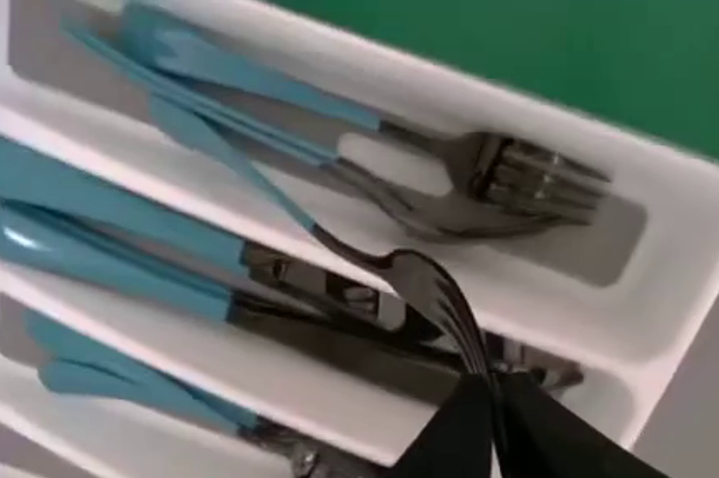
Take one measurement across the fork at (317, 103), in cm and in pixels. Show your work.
True size ~ 16.3 cm
Edge pixels: (121, 33), (597, 205)
Size in pixels = sqrt((597 - 121)**2 + (205 - 33)**2) = 506 px
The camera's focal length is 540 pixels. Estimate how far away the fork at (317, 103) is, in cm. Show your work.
Depth = focal length * true size / size in pixels = 540 * 16.3 / 506 = 17.4 cm
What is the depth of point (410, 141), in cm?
17.7
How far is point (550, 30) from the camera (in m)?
0.171
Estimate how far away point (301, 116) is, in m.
0.179
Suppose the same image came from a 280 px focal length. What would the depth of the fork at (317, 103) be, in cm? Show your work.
Depth = focal length * true size / size in pixels = 280 * 16.3 / 506 = 9.0 cm
